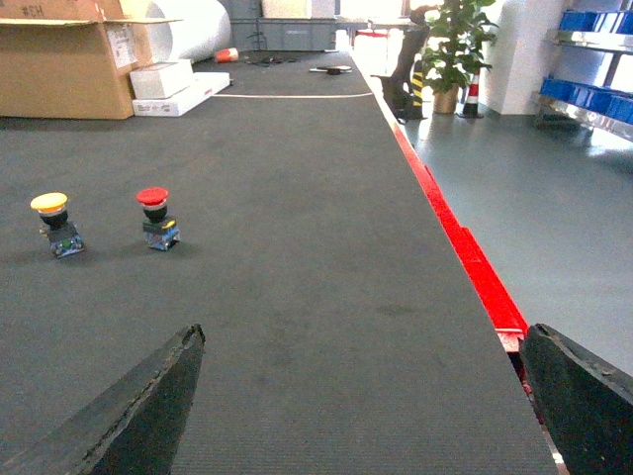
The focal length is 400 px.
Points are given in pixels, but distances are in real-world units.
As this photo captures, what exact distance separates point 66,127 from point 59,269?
0.76 metres

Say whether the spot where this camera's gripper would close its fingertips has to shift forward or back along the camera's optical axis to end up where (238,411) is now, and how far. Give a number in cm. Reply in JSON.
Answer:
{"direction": "forward", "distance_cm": 22.8}

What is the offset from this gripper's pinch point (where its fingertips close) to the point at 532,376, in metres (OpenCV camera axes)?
(0.043, 0.009, -0.004)

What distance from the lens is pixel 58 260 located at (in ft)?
1.68

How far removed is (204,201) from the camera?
680 mm

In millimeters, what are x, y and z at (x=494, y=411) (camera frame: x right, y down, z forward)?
(144, 139, 331)

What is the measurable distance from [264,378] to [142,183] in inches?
21.12

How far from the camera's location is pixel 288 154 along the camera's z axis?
0.90 m

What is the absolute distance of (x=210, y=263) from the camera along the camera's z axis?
0.51m

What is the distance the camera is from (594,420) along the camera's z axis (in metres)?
0.08

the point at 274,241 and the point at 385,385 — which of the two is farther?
the point at 274,241

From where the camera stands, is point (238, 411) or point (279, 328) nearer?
point (238, 411)

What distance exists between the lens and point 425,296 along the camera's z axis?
46.0cm

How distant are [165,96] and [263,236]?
80.6cm

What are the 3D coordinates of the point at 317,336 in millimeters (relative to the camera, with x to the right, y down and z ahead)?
(-5, 92, 401)

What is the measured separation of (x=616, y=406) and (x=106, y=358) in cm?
40.3

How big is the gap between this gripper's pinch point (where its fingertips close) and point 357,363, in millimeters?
285

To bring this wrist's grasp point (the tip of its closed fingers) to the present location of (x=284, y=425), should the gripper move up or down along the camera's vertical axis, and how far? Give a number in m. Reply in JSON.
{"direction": "down", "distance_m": 0.121}

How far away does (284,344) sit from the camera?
392 millimetres

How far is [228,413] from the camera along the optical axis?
1.073ft

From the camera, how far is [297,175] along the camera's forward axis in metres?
0.79

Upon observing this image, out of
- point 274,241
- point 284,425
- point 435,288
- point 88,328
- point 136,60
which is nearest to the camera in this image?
point 284,425

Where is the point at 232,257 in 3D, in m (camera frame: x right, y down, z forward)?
(-0.118, 0.015, 0.524)

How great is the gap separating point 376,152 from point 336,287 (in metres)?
0.53

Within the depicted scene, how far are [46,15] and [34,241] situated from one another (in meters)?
0.82

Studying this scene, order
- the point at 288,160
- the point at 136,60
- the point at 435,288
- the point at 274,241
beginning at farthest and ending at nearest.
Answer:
the point at 136,60 > the point at 288,160 > the point at 274,241 > the point at 435,288

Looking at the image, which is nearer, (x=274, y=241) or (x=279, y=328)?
(x=279, y=328)
